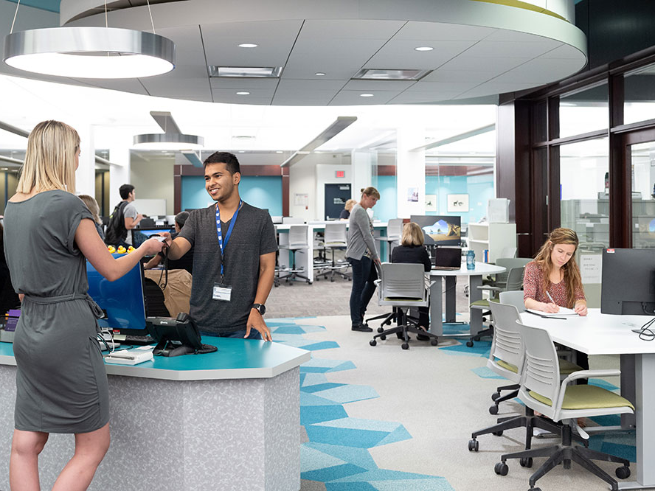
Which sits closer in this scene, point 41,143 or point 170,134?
point 41,143

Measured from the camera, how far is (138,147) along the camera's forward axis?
1188 cm

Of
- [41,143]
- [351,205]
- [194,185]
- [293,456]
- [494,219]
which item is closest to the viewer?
[41,143]

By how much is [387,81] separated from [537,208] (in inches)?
156

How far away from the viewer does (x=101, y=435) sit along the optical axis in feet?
8.18

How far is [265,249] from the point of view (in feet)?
11.4

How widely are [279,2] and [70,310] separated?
3774 millimetres

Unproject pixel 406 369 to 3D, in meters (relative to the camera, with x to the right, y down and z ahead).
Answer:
(0.75, 1.19, 6.27)

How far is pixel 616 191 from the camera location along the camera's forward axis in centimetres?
807

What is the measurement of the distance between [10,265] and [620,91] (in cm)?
753

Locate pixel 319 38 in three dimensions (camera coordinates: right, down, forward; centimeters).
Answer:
(-8, -190, 602)

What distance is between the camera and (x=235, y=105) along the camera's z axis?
13413 mm

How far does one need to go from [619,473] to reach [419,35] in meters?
3.97

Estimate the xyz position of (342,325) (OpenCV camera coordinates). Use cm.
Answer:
(20, 107, 878)

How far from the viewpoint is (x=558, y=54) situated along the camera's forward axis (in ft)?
21.9

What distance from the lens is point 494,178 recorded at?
11615 mm

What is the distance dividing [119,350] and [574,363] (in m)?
3.17

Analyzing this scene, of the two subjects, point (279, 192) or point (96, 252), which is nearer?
point (96, 252)

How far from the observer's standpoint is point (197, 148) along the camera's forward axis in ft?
41.5

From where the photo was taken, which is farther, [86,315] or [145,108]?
[145,108]

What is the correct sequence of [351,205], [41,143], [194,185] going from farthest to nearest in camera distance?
[194,185], [351,205], [41,143]

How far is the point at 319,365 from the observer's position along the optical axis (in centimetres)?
649

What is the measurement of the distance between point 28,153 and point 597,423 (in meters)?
3.99
